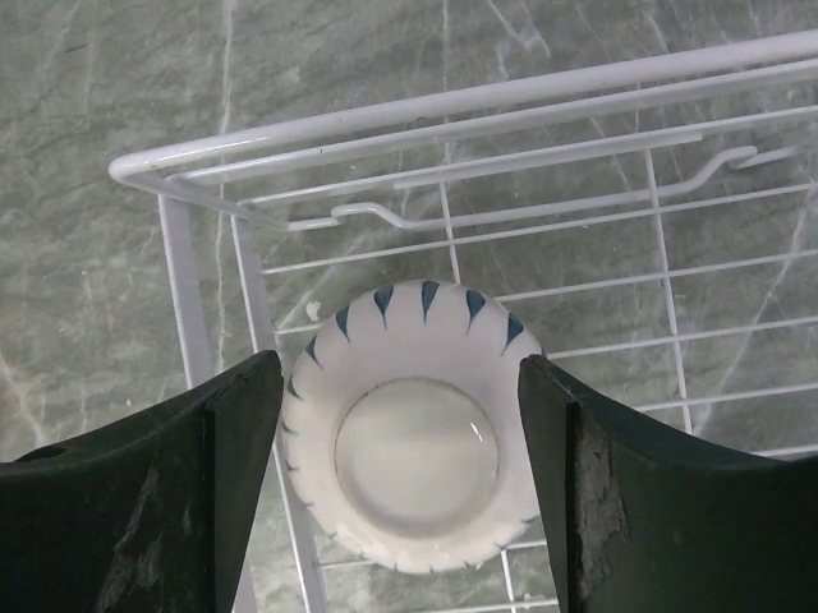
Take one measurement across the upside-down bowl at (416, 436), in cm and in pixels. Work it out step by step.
Physical span ≈ 9.9 cm
Edge pixels: (408, 572), (413, 281)
Span in the image = √((413 − 408)² + (572 − 281)²) = 291 px
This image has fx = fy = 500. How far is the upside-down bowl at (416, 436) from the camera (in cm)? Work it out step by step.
Distance from the camera = focal length × physical span ÷ span in the image = 500 × 9.9 ÷ 291 = 17.0 cm
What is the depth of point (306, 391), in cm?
16.6
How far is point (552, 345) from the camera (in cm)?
25.4
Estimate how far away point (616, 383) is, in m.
0.252
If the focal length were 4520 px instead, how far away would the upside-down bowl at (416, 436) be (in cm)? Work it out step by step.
Distance from the camera = focal length × physical span ÷ span in the image = 4520 × 9.9 ÷ 291 = 153.8 cm
